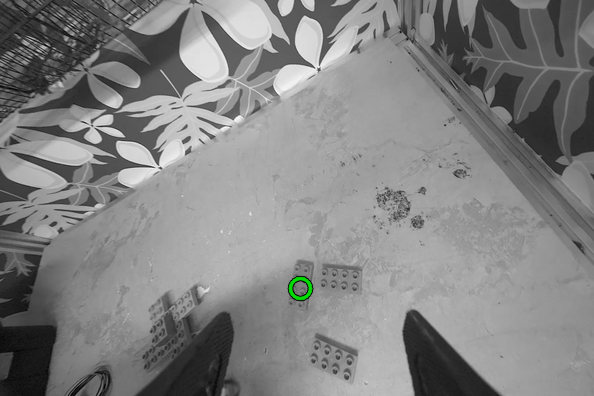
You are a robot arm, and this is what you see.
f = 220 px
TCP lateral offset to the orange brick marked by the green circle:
25 mm to the left.
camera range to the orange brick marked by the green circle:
354 mm.
